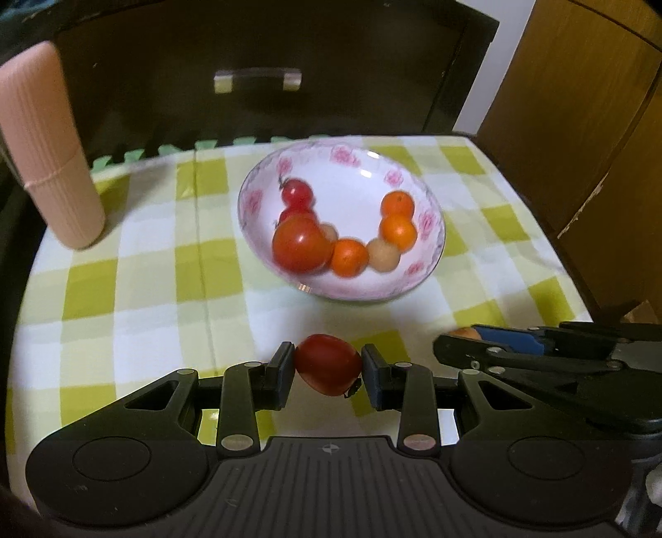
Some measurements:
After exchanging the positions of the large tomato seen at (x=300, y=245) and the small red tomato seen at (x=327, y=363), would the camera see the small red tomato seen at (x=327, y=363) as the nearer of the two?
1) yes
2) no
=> 2) no
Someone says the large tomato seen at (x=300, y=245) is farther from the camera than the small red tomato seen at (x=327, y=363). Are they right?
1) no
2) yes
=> 2) yes
